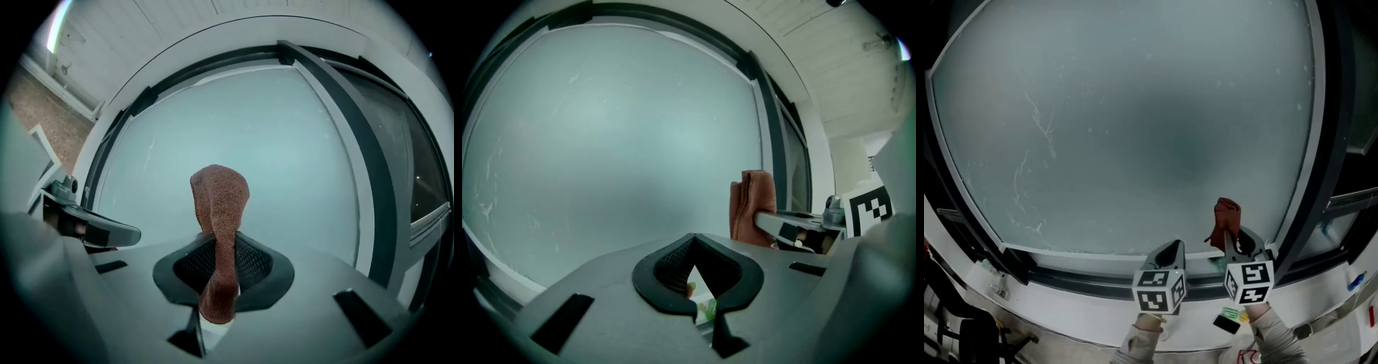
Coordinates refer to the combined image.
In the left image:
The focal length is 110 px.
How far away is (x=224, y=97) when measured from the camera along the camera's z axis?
1.464ft

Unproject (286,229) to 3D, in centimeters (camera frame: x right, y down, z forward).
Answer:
(14.0, 11.7, 22.0)

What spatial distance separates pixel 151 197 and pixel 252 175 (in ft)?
1.304

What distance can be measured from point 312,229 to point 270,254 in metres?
0.232

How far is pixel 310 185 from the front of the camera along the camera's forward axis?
0.765 ft

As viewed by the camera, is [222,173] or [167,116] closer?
[222,173]

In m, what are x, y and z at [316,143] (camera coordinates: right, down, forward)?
(0.268, -0.111, 0.257)

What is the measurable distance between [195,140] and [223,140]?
12.3 cm

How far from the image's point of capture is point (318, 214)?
0.677ft

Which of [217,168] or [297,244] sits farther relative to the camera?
[297,244]

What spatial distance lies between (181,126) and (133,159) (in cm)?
39.4

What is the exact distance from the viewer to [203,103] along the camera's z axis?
478mm

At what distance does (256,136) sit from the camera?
322mm

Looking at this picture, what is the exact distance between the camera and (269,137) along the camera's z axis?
30.9 cm

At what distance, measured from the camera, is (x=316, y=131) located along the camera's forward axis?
0.268m

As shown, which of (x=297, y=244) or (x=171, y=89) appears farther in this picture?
(x=171, y=89)

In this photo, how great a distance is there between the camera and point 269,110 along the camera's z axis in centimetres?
34.4
